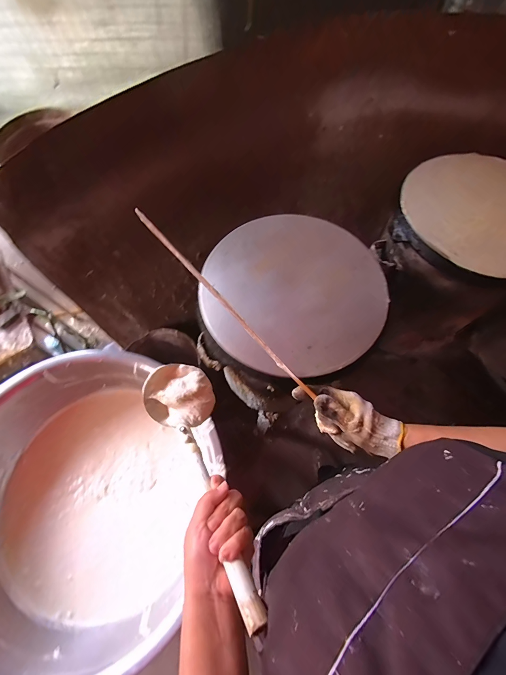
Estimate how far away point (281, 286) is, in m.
0.59
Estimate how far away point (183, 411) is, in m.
0.35
